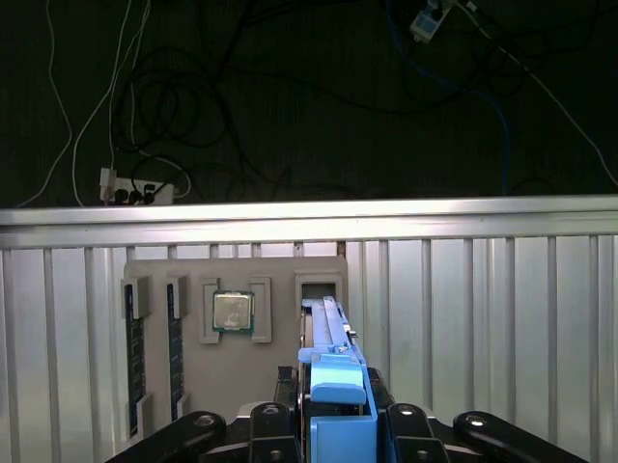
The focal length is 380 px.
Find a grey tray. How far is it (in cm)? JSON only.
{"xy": [281, 280], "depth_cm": 34.8}
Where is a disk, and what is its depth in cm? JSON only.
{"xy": [328, 338], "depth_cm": 17.0}
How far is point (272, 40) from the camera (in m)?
1.159
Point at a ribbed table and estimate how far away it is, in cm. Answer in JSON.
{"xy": [483, 338], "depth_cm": 35.8}
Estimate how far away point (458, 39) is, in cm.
116.7
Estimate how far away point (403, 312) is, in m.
0.358
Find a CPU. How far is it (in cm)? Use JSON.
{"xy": [233, 311], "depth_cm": 33.8}
